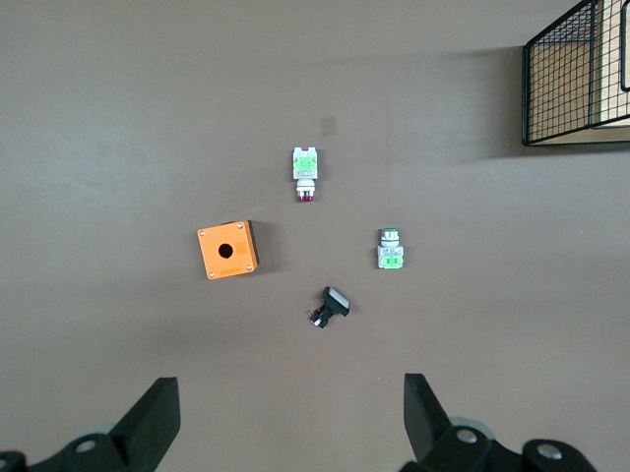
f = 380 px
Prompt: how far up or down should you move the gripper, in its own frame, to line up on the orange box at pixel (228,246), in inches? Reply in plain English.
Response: Moving 0.7 inches up aligns it.

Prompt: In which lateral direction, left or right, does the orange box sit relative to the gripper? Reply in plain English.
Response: From what I can see, left.

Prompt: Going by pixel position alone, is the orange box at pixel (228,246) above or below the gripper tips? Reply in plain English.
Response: In the picture, the orange box at pixel (228,246) is above the gripper tips.

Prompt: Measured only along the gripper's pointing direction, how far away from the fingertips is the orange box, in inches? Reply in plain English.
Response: Approximately 16.2 inches.

